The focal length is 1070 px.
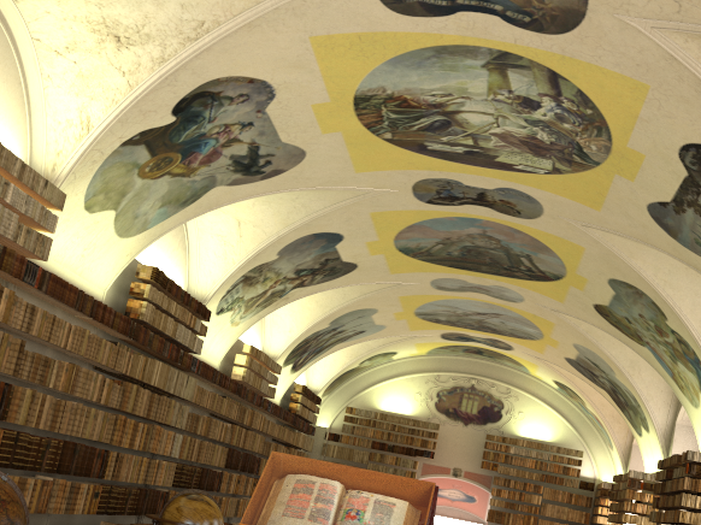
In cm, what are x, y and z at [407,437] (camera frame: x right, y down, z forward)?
(202, 617, 3735)

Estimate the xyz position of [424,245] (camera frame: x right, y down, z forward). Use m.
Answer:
(1.63, -0.38, 23.47)

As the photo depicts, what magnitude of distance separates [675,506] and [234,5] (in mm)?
13325

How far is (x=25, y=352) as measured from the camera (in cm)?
1356

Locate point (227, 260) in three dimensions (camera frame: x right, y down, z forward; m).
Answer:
(-2.48, -0.03, 21.53)

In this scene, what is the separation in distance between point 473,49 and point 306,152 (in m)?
4.49

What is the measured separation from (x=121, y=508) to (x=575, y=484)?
71.8 ft

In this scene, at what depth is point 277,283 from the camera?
23.9 meters

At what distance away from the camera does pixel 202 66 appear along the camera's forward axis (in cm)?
1368

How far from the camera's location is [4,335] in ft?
42.5

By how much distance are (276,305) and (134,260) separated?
7.10m

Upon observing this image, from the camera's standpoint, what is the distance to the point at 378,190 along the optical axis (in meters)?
19.7

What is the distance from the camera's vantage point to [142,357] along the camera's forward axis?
1790 cm

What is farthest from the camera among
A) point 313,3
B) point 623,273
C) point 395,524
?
point 623,273

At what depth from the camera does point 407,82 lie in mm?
14842

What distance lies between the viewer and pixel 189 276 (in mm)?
21848

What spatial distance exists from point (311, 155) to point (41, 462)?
21.1ft

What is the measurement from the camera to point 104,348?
52.9ft

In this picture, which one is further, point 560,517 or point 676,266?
point 560,517

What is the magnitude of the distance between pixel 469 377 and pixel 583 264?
57.4 ft

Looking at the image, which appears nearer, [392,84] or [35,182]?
[35,182]

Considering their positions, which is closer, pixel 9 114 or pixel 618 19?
pixel 618 19

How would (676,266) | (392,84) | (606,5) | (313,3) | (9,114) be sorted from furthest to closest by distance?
(676,266) > (392,84) > (9,114) > (313,3) > (606,5)
